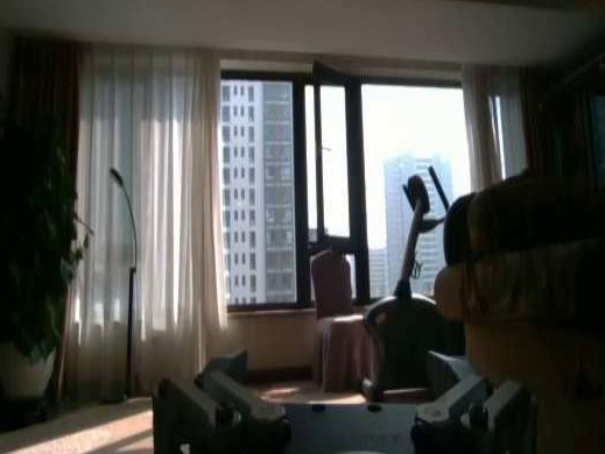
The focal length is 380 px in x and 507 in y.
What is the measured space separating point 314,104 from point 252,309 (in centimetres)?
171.9

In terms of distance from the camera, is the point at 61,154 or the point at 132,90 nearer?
the point at 61,154

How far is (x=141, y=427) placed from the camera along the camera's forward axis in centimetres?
235.8

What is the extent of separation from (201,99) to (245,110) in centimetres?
46.4

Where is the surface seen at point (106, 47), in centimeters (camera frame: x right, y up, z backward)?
(-181.4, 125.2, -361.5)

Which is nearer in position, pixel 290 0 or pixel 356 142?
pixel 290 0

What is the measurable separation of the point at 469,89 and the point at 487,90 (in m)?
0.200

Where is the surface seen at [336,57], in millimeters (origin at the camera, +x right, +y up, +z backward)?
(343, 1281, -3844)

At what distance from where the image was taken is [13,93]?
130.41 inches

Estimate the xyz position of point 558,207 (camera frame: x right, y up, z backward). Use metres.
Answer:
(1.265, 0.071, -1.815)

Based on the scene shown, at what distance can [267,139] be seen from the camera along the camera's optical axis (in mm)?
3921

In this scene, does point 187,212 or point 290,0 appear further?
point 187,212

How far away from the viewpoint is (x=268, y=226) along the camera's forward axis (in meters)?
3.811

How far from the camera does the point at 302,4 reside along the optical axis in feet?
9.745

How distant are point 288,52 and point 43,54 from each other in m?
2.142

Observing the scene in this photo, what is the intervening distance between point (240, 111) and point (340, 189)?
3.880 ft

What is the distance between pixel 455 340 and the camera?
2.842m

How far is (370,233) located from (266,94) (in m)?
1.519

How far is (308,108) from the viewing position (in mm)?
4016

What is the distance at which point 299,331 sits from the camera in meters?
3.543

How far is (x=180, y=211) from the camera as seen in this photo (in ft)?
11.437
